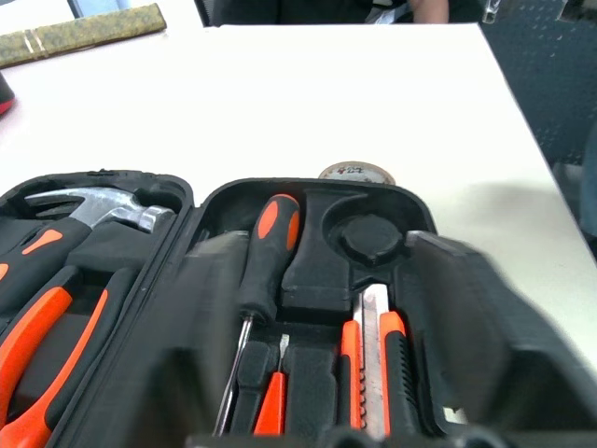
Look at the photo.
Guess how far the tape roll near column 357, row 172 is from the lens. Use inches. 11.0 inches.
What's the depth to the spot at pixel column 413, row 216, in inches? 8.6 inches.
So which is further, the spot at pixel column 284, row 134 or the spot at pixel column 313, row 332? The spot at pixel column 284, row 134.
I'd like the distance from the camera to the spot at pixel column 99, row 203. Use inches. 9.5 inches.
